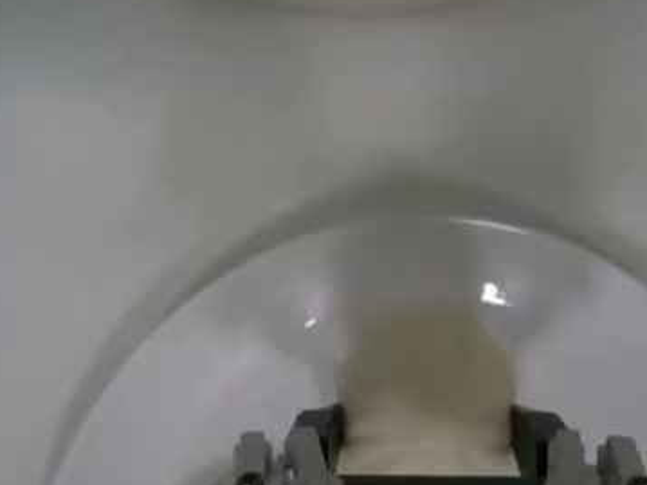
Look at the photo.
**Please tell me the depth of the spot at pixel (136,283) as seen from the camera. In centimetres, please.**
28.9

